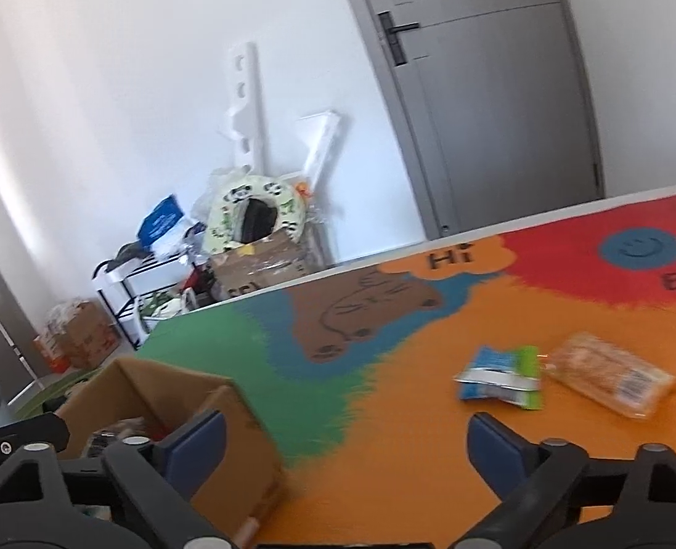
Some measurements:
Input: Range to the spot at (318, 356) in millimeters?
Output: Approx. 434mm
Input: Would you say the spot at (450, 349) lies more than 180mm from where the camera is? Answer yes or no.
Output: Yes
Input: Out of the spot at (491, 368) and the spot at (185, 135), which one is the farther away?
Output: The spot at (185, 135)
